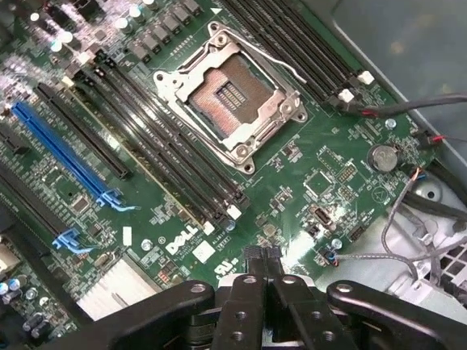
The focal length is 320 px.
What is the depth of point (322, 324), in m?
0.08
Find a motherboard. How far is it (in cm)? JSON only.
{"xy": [170, 135], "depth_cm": 23.5}
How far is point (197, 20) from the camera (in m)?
0.24
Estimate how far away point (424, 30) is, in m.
0.18
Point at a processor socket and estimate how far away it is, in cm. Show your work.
Location: (226, 92)
Opposite edges: (194, 53), (275, 133)
Apparent size = sqrt((275 - 194)^2 + (133 - 53)^2) = 114 px
Actual size ≈ 8.4 cm
Depth = focal length * actual size / apparent size = 320 * 8.4 / 114 = 23.6 cm
